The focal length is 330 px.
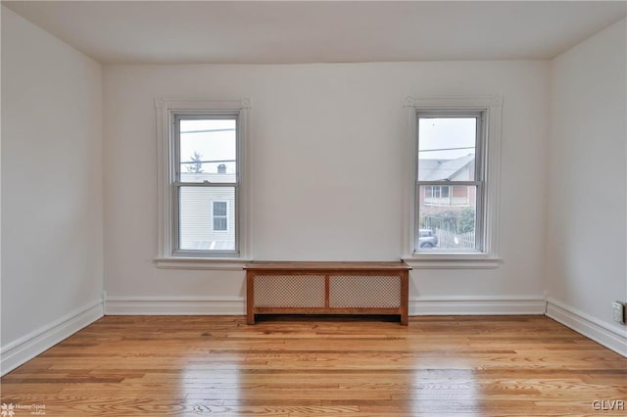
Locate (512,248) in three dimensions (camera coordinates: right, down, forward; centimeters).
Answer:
(190, 38, 315)

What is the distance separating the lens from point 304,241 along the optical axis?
3172 mm

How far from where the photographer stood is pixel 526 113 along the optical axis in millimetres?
3082

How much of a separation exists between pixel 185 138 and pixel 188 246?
1056mm

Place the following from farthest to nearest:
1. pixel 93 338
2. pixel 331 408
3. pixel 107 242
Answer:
pixel 107 242, pixel 93 338, pixel 331 408

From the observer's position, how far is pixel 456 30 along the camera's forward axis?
97.7 inches

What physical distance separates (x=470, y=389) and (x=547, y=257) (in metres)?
1.84

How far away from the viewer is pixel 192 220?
3.25 metres

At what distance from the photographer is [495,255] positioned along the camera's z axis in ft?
10.3

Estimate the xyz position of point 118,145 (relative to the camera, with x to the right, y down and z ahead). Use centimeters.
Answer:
(-184, -59, 311)

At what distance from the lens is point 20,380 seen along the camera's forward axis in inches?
81.0

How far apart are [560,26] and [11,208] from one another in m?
4.07

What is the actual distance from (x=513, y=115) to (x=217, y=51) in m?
2.74

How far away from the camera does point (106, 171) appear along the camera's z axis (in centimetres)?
312

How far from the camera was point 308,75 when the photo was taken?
10.2ft

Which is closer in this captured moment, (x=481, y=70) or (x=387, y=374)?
(x=387, y=374)

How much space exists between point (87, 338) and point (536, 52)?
4.48 metres

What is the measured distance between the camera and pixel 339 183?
314 centimetres

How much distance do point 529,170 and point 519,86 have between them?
79cm

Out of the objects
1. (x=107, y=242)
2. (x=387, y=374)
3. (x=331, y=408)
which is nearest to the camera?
(x=331, y=408)

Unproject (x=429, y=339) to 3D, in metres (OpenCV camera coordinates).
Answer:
(0.93, 1.05, 2.65)

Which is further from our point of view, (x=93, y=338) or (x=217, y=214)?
(x=217, y=214)

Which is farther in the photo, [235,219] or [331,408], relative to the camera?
[235,219]
